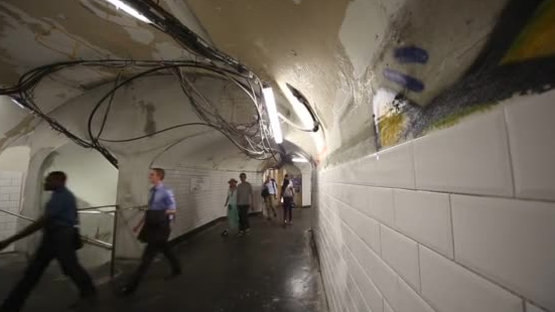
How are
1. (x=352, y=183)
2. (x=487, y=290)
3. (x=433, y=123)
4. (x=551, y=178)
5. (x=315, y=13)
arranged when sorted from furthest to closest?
1. (x=352, y=183)
2. (x=315, y=13)
3. (x=433, y=123)
4. (x=487, y=290)
5. (x=551, y=178)

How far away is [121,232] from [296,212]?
805 cm

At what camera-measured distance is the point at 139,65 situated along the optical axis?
11.7 feet

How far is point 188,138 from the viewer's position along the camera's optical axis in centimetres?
494

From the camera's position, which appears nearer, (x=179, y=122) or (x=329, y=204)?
(x=329, y=204)

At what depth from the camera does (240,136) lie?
4675 mm

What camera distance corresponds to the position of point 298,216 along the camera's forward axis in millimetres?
10022

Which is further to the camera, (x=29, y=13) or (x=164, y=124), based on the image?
(x=164, y=124)

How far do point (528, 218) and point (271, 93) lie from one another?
2141 millimetres

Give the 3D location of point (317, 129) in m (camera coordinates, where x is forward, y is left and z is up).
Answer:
(3.11, -0.56, 0.38)

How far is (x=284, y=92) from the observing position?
3.00 metres

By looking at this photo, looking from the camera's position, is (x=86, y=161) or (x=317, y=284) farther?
(x=86, y=161)

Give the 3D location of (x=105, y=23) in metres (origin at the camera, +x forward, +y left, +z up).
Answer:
(2.91, 2.26, 1.74)

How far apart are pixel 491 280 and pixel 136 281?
4005 mm

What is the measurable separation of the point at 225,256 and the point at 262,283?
61.6 inches

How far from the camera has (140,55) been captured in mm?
3532

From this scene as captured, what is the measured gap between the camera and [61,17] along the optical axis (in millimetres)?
2810

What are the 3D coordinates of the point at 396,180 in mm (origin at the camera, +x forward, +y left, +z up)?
(895, -479, -99)

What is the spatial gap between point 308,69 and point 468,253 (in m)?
1.67

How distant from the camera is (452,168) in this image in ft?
1.90

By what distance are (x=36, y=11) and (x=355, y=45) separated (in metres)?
3.93

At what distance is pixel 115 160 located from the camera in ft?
16.3

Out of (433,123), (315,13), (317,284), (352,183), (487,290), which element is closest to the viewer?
(487,290)
